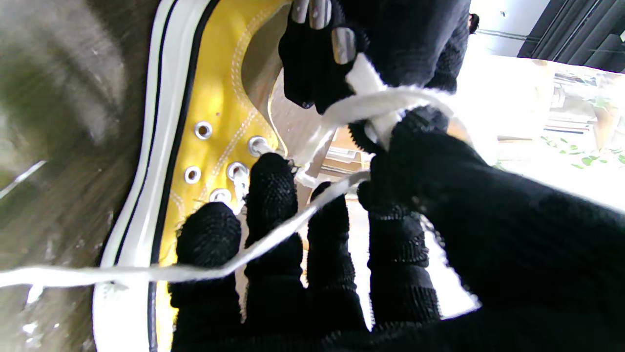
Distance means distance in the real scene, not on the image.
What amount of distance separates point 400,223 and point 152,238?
0.126m

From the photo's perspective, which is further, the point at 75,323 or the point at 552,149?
the point at 552,149

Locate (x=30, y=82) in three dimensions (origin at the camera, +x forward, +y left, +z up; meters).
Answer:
(0.097, 0.104, 0.037)

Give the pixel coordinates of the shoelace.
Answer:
(302, 215)

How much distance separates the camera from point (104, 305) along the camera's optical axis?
0.138 metres

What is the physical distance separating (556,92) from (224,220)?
77.4 cm

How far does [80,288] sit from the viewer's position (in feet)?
0.446

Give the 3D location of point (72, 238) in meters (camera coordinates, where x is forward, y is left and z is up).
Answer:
(0.127, 0.115, -0.028)

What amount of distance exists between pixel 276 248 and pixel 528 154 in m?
0.665

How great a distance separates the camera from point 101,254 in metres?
0.145

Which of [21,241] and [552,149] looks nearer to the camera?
[21,241]

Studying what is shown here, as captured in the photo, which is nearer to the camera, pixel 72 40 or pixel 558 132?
pixel 72 40

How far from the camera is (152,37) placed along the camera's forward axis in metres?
0.138

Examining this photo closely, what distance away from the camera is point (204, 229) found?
0.097m

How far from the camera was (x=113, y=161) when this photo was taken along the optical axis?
140 millimetres

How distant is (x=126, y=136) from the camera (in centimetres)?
14.4

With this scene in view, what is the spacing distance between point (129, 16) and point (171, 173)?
79 mm

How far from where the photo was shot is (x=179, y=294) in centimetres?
9.5
